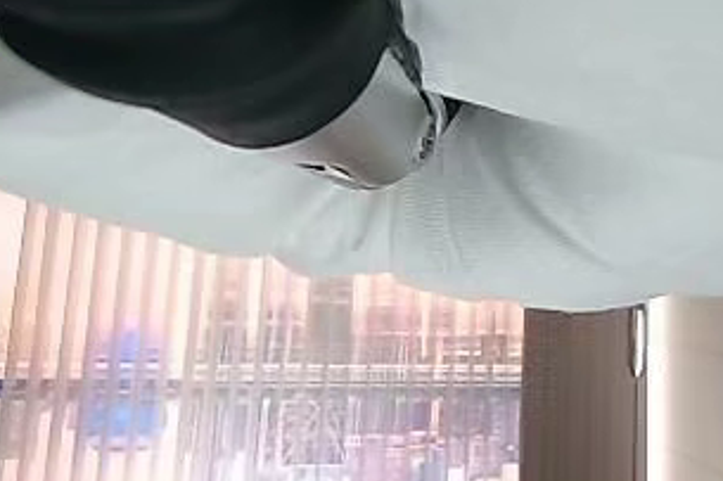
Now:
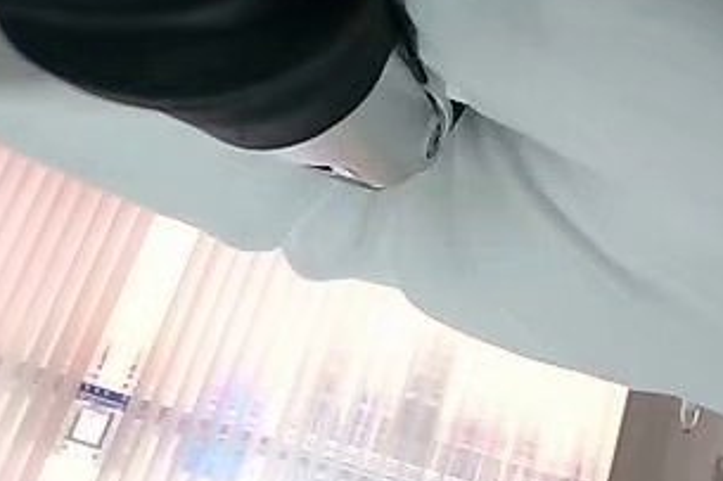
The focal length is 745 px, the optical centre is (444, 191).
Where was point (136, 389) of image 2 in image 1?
[6, 370]
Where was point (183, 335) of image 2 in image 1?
[45, 296]
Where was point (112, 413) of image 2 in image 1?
out of view
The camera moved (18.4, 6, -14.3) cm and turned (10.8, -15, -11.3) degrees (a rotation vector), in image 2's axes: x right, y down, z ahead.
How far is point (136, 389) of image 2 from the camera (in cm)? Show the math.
Match in image 1: (6, 370)
Lens distortion: small
With the camera's turn undone = (6, 370) rotated by (-10.8, 15, 11.3) degrees = (186, 429)
Shift in x = 186 − 136 = 50 px
Pixels from centre = 186 − 444 = -258 px
Depth = (focal length × move right − pixels from centre × move ahead) / shift = (745 × 18.4 − (-258) × (-14.3)) / 50 = (13708 − 3689.4) / 50 = 10018.6 / 50 = 200.4 cm
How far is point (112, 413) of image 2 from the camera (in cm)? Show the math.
Match in image 1: out of view, so can't triangulate
Depth ≈ 195.7 cm
